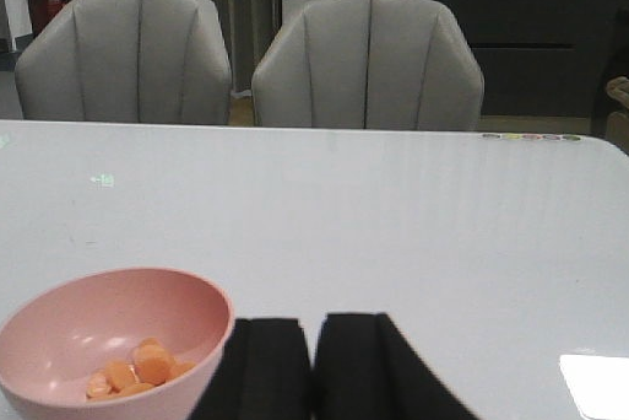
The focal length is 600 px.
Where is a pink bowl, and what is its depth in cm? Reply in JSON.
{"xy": [87, 321], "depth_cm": 39.7}
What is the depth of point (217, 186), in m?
0.710
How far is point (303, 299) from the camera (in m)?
0.485
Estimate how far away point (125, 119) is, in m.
1.440
